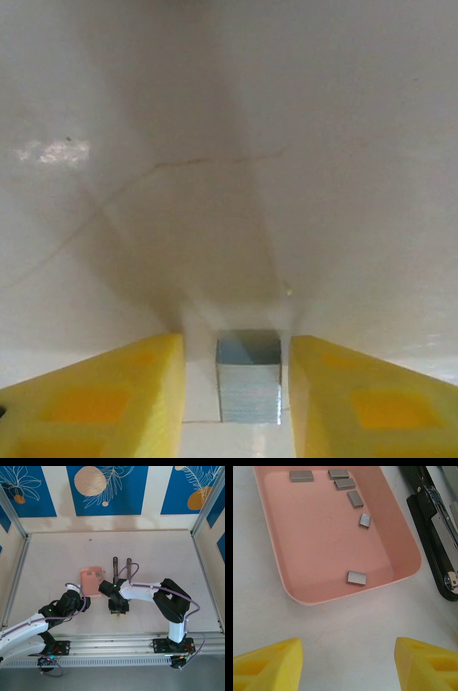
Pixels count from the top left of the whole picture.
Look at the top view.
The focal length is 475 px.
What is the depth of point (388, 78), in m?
0.065
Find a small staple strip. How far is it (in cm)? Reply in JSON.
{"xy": [248, 377], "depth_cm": 9.3}
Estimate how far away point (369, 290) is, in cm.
8.6
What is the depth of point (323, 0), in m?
0.060
